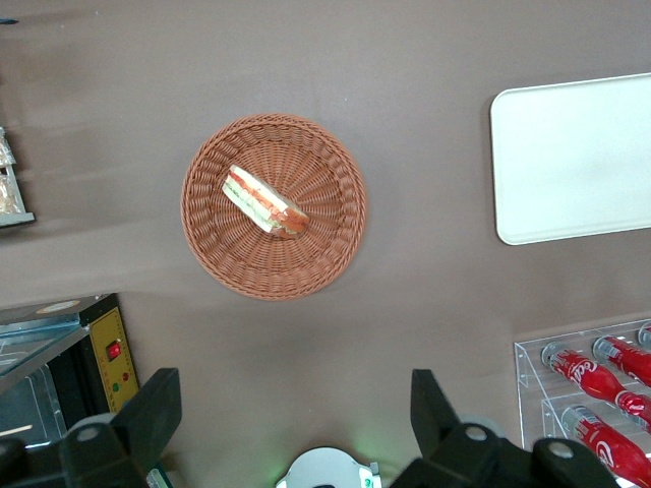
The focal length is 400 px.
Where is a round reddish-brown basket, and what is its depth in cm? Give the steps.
Pixel: (288, 151)
Edge pixels: (273, 114), (273, 299)
Size in the image = 299 − 114 = 185 px
Actual size ≈ 29.1 cm
Depth = focal length × actual size ÷ size in the image = 400 × 29.1 ÷ 185 = 62.9 cm
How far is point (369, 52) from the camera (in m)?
0.64
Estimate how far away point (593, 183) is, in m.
0.69
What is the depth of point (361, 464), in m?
0.75
